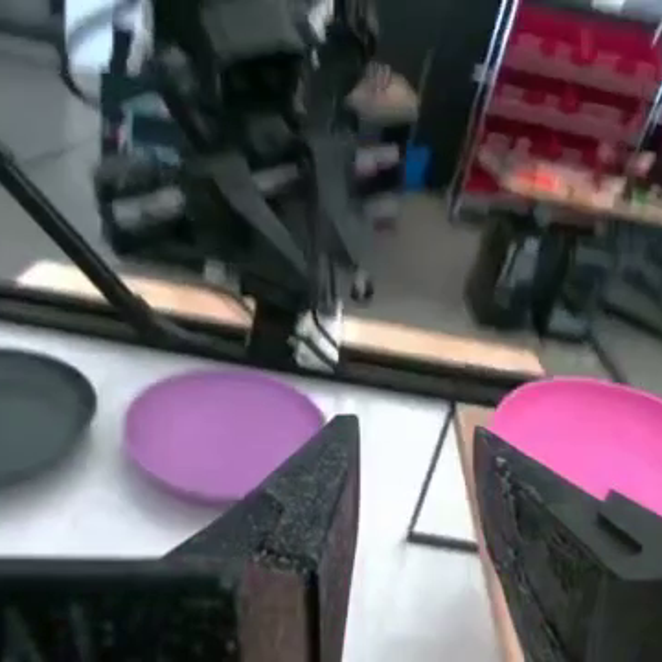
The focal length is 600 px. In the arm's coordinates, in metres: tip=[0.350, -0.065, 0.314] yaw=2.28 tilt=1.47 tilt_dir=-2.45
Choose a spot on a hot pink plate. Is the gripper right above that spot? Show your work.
Hot pink plate: pixel (594, 429)
Going straight down, the gripper lands: below the picture
Error right in the picture ≈ 0.190 m
Error up in the picture ≈ 0.251 m
Picture right, in the arm's axes = (cos(yaw), sin(yaw)) = (cos(2.28), sin(2.28)) = (-0.651, 0.759)
Picture up, in the arm's axes = (-sin(yaw), cos(yaw)) = (-0.759, -0.651)
Move = error right * picture right + error up * picture up = 0.190 * (-0.651, 0.759) + 0.251 * (-0.759, -0.651) = (-0.314, -0.019) m
Target = tip + move = (0.350, -0.065) + (-0.314, -0.019) = (0.036, -0.084) m
Distance to move = sqrt((-0.314)^2 + (-0.019)^2) = 0.315 m
Lined up (within 0.02 m)? 0.315 >= 0.02, so no
